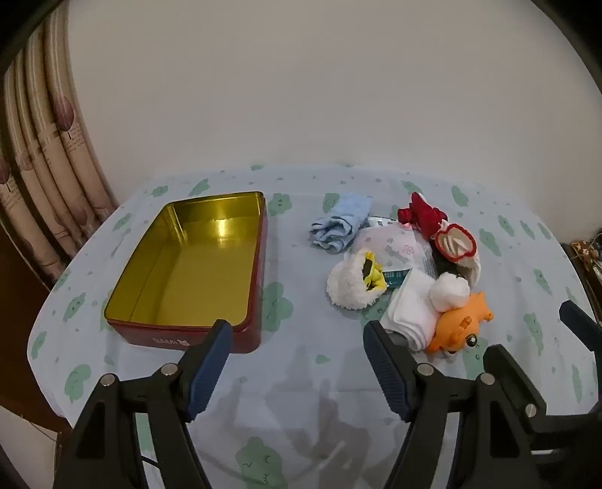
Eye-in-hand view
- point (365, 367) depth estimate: 0.199 m
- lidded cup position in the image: no lidded cup in view
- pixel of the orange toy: (459, 327)
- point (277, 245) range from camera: 0.335 m
